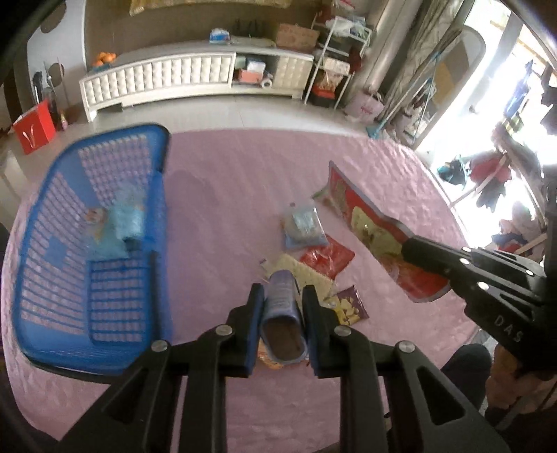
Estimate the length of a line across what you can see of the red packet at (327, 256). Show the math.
Physical size ~ 5.6 cm
Edges: (312, 247), (344, 268)
Apparent size = sqrt((344 - 312)**2 + (268 - 247)**2) = 38 px
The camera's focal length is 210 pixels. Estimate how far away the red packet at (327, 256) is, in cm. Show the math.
Depth = focal length * physical size / apparent size = 210 * 5.6 / 38 = 30.9 cm
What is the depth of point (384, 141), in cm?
54.8
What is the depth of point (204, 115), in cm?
112.5
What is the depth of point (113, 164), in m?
0.211
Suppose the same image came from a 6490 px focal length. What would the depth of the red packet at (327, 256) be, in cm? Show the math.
Depth = focal length * physical size / apparent size = 6490 * 5.6 / 38 = 956.4 cm
